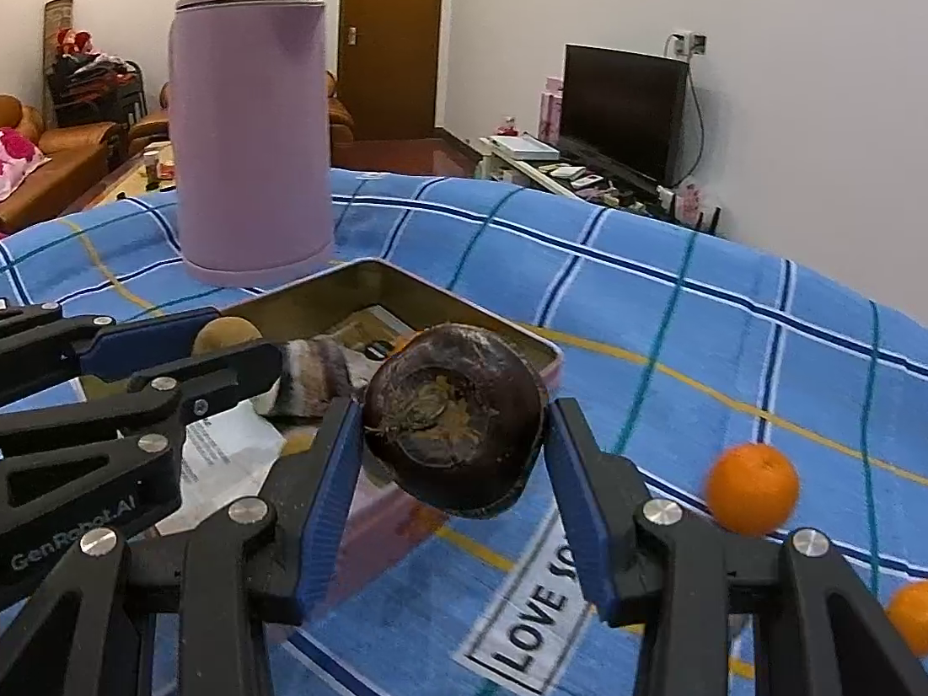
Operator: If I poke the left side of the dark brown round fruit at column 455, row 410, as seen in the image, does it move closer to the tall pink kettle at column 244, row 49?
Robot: no
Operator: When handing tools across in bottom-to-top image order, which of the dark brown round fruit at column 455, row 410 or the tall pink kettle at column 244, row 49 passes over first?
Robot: the dark brown round fruit
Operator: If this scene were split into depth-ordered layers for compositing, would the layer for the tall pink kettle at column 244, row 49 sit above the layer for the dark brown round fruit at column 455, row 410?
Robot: no
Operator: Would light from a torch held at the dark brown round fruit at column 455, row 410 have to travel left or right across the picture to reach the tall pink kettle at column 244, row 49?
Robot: left
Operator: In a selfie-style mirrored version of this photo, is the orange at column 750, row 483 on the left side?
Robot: yes
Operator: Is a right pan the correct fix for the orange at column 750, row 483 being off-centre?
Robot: yes
